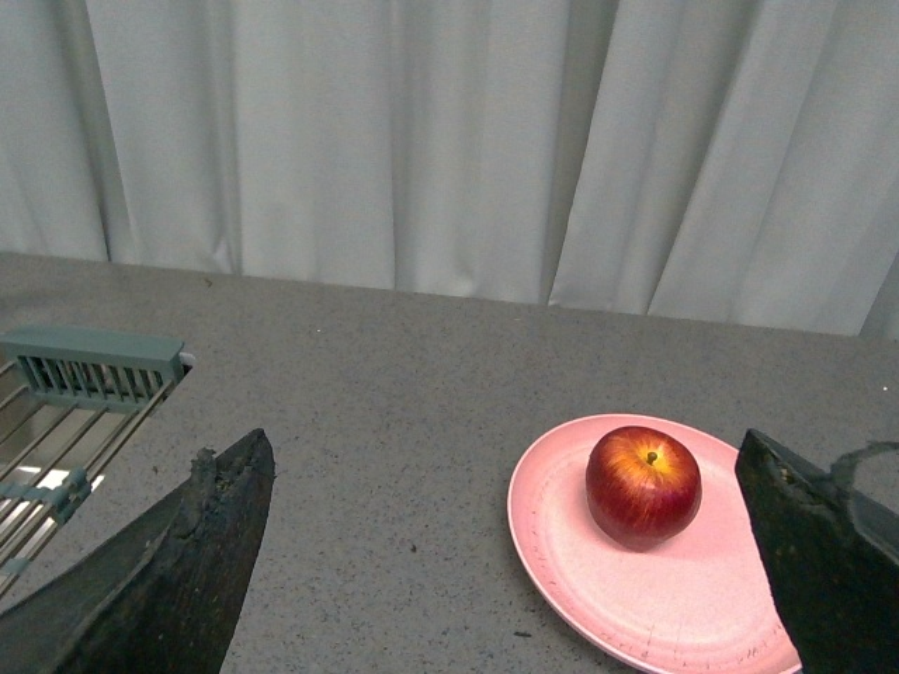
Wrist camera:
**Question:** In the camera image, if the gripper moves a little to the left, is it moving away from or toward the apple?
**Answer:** away from

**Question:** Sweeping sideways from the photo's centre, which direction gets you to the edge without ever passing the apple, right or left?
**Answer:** left

